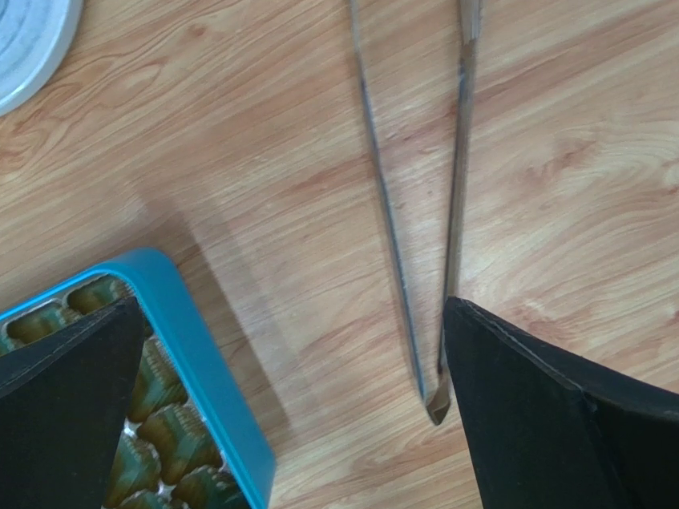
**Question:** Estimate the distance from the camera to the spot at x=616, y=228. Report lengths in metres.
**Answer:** approximately 0.320 meters

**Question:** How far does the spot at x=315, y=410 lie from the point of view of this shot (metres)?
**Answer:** approximately 0.341 meters

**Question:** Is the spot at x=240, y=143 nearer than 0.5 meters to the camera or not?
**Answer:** yes

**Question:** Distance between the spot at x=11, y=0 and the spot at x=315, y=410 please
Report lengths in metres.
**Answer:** approximately 0.313 meters

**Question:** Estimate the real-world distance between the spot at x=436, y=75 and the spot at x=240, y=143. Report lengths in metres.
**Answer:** approximately 0.121 meters

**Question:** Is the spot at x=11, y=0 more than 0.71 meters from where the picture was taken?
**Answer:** no

